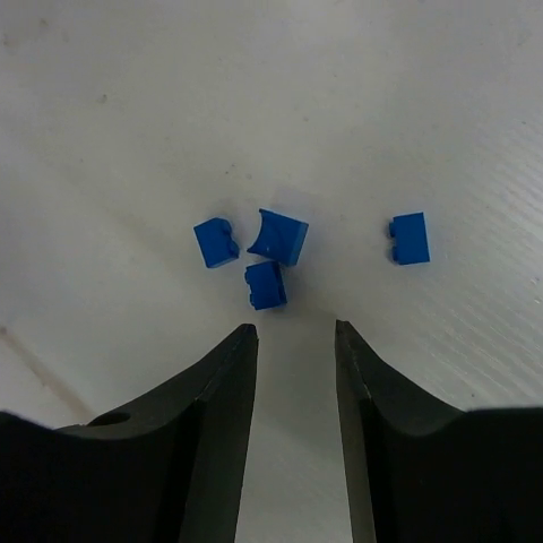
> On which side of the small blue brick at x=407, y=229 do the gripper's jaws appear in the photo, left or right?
left
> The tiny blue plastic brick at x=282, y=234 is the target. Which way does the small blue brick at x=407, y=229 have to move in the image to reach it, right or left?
left
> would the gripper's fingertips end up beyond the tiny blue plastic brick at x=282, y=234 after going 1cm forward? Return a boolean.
false
